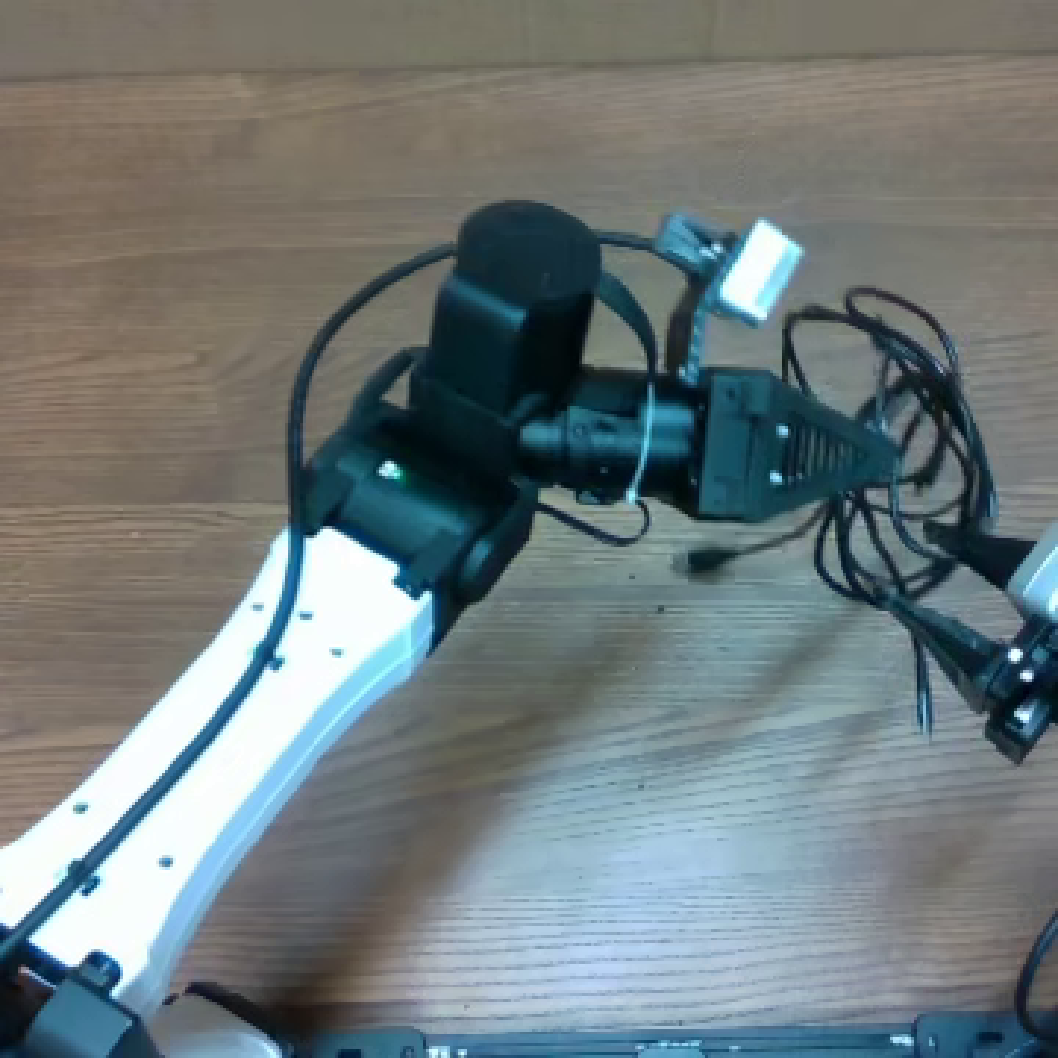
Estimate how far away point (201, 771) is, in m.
0.445
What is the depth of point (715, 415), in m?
0.556
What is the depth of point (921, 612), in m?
0.642
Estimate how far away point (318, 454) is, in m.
0.543
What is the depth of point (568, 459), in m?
0.575
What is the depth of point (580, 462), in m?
0.576
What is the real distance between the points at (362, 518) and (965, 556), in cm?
31.4
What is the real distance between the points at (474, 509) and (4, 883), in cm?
20.8
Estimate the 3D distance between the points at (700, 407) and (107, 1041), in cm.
32.9
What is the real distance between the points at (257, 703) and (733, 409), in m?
0.226
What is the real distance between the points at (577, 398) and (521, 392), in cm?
4.2
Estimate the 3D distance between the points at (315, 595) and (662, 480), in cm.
16.9
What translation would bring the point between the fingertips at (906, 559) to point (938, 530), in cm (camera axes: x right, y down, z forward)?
1.3, -1.5, -1.1
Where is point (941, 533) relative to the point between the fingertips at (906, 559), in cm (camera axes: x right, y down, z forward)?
1.4, -1.3, -1.2
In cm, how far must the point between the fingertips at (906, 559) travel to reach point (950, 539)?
2.6
